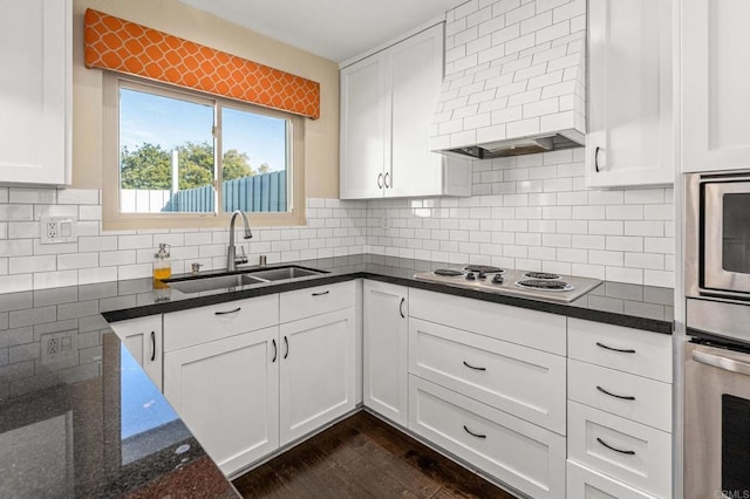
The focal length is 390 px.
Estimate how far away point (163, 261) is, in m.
2.102
